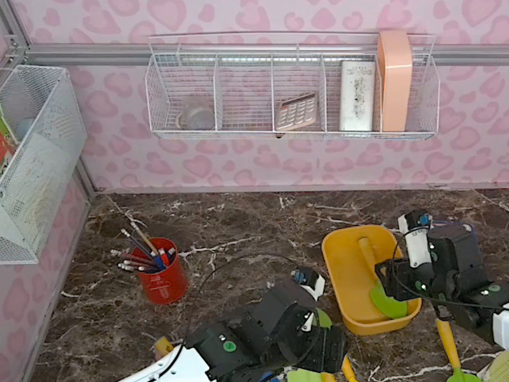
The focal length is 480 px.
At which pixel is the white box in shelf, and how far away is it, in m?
(356, 76), 0.936 m
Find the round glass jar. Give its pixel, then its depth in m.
(197, 118), 0.944 m
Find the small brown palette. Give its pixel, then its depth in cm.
(297, 112), 96.1 cm
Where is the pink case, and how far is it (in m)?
(395, 46), 0.839 m
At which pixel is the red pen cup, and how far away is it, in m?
(166, 286), 0.965 m
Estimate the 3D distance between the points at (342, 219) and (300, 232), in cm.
11.1
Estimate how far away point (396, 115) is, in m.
0.92
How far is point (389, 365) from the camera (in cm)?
93.1
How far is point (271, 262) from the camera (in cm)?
109.3
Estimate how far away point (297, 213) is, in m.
1.19
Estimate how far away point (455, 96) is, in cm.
107.9
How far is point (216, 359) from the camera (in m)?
0.55
